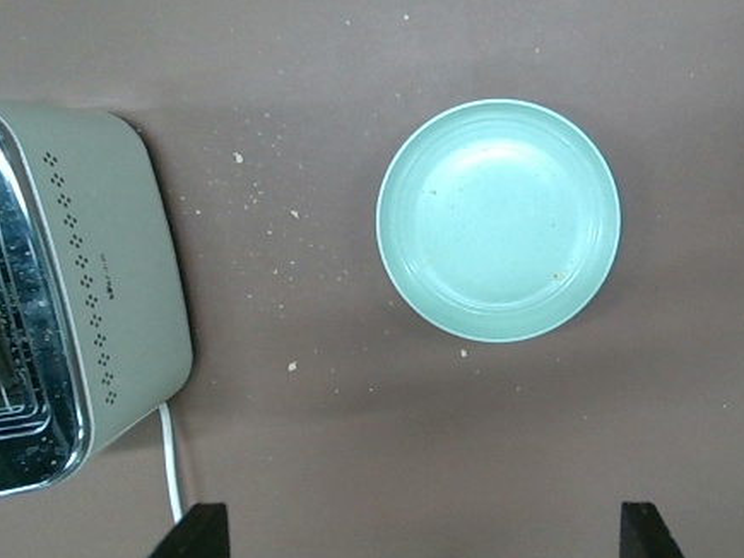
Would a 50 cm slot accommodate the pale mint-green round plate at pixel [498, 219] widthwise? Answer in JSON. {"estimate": true}
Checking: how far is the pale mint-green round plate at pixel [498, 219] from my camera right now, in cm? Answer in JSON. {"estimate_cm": 55.8}
